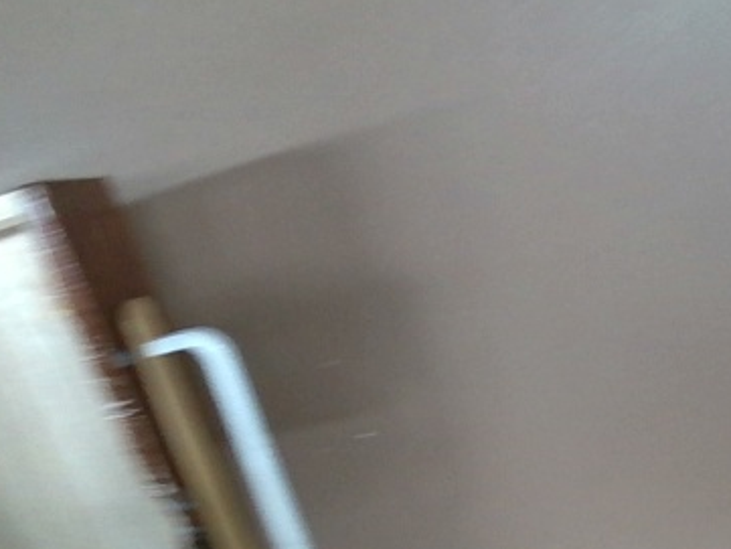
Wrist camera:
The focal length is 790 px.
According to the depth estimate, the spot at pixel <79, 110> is 50.4 centimeters from the camera.
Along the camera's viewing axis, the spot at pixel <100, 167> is 50.9 centimeters out.
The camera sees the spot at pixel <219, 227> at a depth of 50.6 centimeters.
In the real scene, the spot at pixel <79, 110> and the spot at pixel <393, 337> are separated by 23.2 centimeters, point to point.
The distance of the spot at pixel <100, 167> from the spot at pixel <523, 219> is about 26.0 centimeters.
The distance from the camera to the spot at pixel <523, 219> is 47.8 centimeters.
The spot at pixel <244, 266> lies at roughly 50.8 centimeters from the camera.
